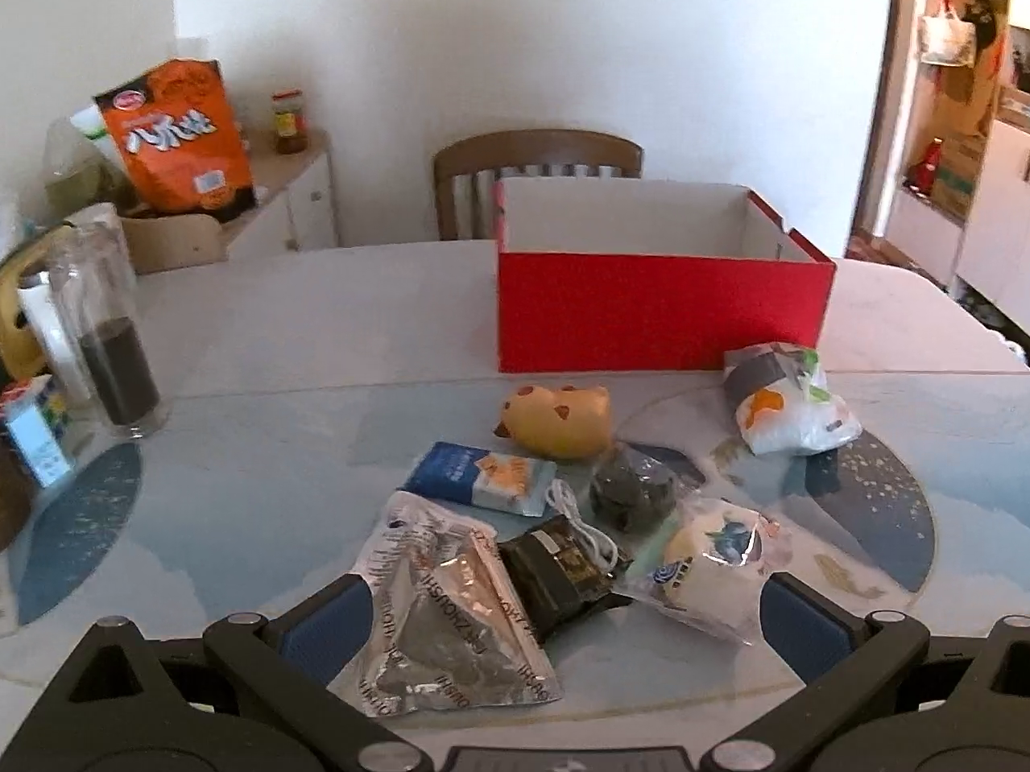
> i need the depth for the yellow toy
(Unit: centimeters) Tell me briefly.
Close to 38.3 centimetres.
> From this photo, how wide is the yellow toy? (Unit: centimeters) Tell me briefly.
4.4 centimetres or so.
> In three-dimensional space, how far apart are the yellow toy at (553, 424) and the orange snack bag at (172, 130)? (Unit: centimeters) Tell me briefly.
About 66.7 centimetres.
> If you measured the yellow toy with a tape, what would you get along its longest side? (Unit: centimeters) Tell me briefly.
Around 7.3 centimetres long.
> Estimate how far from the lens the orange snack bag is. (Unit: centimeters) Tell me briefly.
Somewhere near 58.3 centimetres.
